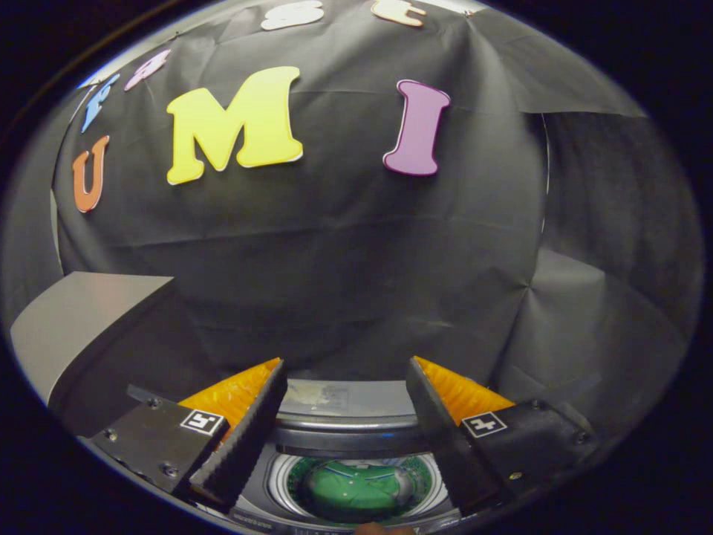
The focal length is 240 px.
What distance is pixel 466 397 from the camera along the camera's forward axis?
0.089 meters

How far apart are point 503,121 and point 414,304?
25.66 inches

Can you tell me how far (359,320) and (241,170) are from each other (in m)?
0.562

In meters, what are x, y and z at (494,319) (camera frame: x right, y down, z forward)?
(0.398, 0.169, 0.592)

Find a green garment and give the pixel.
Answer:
(358, 489)

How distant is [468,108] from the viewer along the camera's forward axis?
430mm

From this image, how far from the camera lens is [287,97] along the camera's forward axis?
37.5cm

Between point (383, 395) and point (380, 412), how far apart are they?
0.036 m

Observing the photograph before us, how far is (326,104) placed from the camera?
407mm

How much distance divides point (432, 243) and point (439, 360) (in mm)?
458

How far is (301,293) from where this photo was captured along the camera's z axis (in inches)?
24.77

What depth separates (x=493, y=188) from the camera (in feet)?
1.644

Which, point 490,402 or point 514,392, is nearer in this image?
point 490,402

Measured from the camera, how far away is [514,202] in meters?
0.481

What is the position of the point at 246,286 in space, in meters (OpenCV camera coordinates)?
(-0.299, 0.058, 0.600)

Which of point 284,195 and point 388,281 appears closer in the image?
point 284,195

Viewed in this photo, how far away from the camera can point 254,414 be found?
0.077m

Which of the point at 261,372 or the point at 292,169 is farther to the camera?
the point at 292,169

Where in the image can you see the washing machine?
(347, 405)
